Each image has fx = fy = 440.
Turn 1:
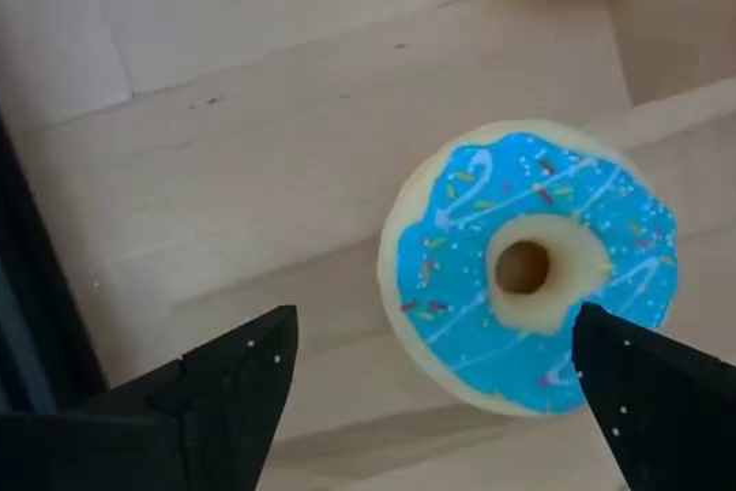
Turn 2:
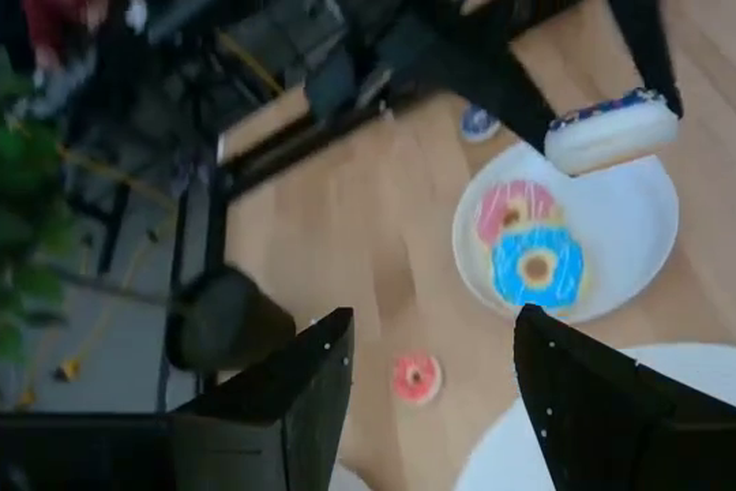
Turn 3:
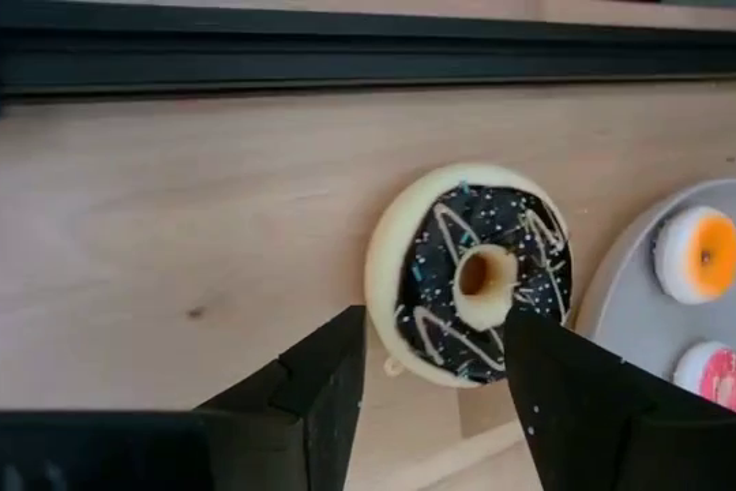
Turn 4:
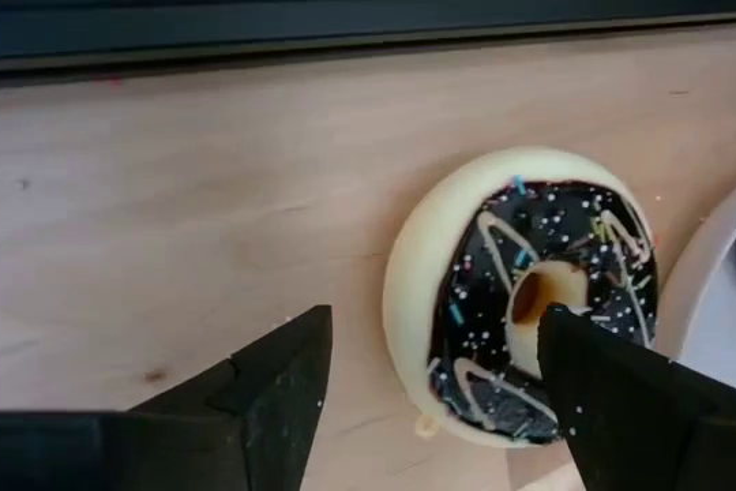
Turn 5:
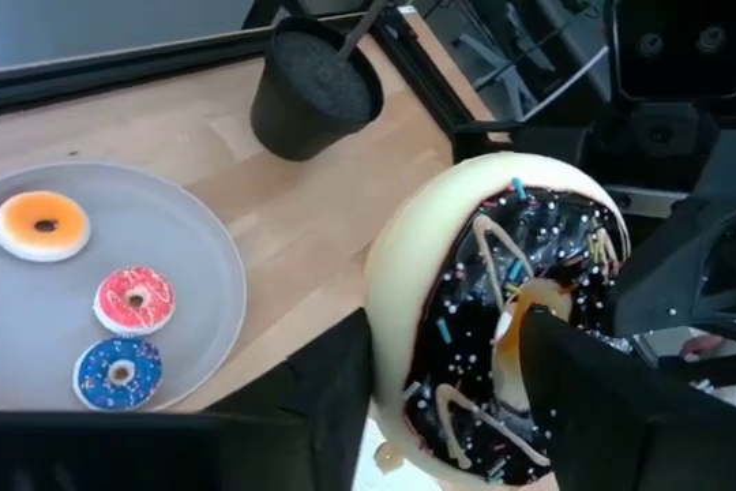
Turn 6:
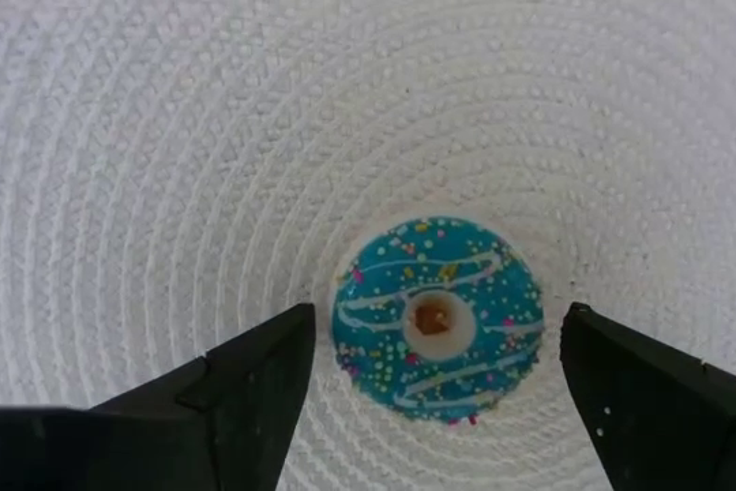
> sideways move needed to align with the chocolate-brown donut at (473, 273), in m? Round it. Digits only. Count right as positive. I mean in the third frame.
+0.02
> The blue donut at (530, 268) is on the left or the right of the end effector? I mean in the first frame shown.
right
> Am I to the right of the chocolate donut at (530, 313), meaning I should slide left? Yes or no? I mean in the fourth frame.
no
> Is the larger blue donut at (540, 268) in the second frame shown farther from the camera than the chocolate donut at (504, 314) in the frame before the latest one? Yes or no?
yes
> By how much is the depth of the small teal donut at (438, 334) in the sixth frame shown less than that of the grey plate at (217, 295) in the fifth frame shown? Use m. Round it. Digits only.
0.26
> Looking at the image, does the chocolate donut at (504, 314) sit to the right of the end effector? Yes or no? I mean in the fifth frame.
yes
